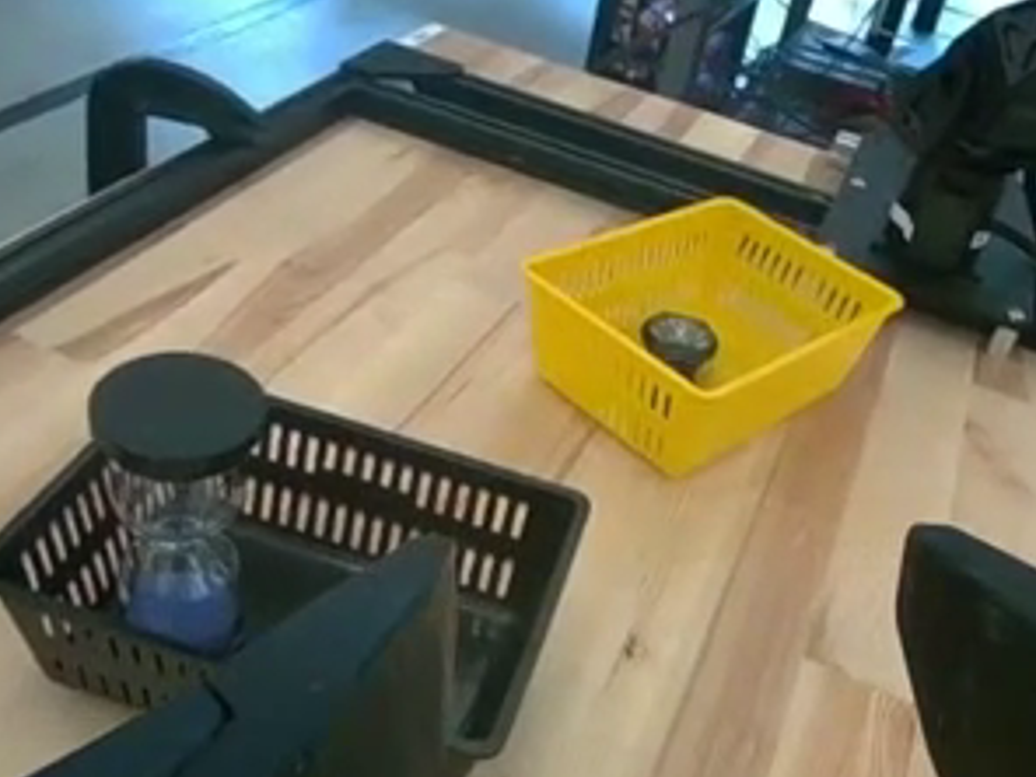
Would rotating the camera to the right push the black basket @ <351, 488> further from the centre of view?
Answer:
yes
If arms enter from the left and right edges of the photo and the nearer arm always does the grasp, should the right arm take the black basket @ <351, 488>?
Answer:
no
